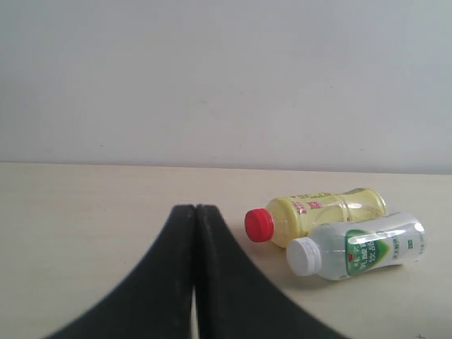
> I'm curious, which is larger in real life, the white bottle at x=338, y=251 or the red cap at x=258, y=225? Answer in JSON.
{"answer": "white bottle"}
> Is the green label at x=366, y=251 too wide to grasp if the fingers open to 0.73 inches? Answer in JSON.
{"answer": true}
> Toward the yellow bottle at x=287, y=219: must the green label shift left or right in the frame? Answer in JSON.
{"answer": "left"}
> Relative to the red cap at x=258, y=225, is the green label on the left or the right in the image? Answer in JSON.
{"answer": "right"}
